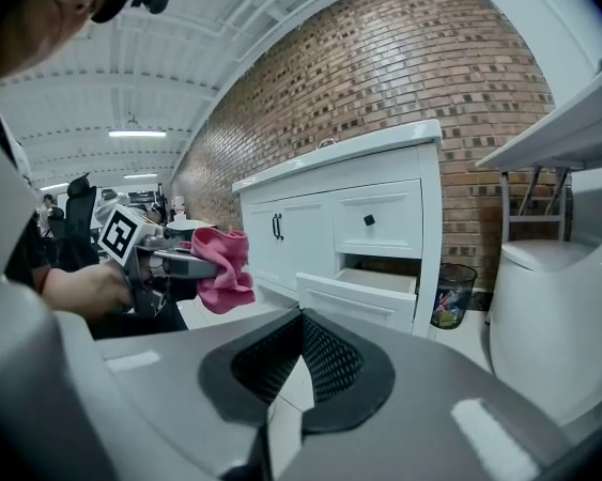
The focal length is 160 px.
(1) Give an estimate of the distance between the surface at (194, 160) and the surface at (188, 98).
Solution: Approximately 136.3 centimeters
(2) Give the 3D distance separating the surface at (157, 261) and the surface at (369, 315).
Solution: Approximately 38.9 centimeters
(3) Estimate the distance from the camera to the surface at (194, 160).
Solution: Approximately 304.9 centimeters
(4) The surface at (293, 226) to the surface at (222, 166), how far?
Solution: Approximately 201.3 centimeters
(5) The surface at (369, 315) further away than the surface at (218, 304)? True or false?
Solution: True
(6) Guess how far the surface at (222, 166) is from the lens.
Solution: Approximately 206.3 centimeters
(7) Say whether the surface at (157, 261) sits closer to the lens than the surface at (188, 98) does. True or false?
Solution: True
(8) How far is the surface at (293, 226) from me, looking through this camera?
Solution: Approximately 70.2 centimeters
